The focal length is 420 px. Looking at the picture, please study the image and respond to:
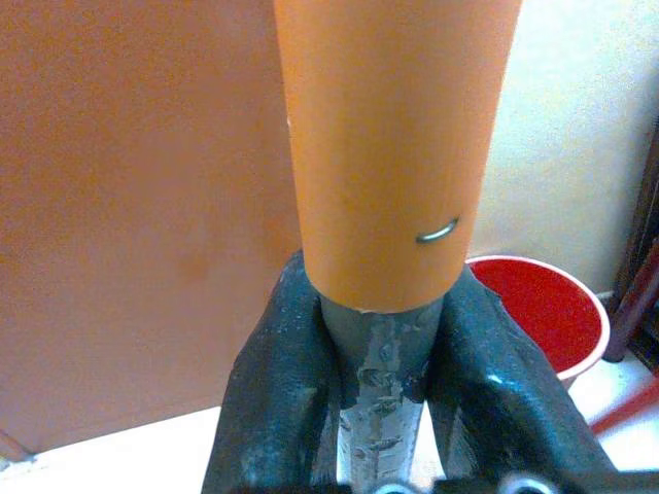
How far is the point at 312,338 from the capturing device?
2.61 inches

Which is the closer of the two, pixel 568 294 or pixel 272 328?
pixel 272 328

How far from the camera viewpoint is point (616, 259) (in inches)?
33.70

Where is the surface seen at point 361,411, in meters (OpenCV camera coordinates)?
(0.005, 0.031, 0.079)

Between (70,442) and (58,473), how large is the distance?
7.7 centimetres

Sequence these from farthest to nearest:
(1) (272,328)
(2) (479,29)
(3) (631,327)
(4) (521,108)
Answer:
(3) (631,327) > (4) (521,108) > (1) (272,328) > (2) (479,29)

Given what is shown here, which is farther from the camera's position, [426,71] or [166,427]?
[166,427]

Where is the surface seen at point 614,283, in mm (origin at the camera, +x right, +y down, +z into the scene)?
(597, 80, 896)

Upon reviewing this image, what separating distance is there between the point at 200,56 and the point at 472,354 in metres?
0.498

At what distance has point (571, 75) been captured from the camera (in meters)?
0.604

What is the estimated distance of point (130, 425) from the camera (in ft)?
2.852

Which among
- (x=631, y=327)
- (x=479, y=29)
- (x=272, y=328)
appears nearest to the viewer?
(x=479, y=29)

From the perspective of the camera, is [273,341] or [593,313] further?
[593,313]

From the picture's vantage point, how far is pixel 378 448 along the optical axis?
88mm

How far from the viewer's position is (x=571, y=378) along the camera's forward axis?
62.2cm

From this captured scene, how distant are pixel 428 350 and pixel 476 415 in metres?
0.013

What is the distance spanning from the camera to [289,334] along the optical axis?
0.065 metres

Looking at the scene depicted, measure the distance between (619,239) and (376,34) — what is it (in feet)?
3.131

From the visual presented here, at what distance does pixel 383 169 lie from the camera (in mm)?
55

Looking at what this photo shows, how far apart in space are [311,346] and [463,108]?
4.0 cm

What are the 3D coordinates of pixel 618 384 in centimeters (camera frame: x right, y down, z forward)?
(59.5, 29.0, 87.9)

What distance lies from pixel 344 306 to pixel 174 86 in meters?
0.501

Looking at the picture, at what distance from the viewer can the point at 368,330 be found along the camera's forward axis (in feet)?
0.208
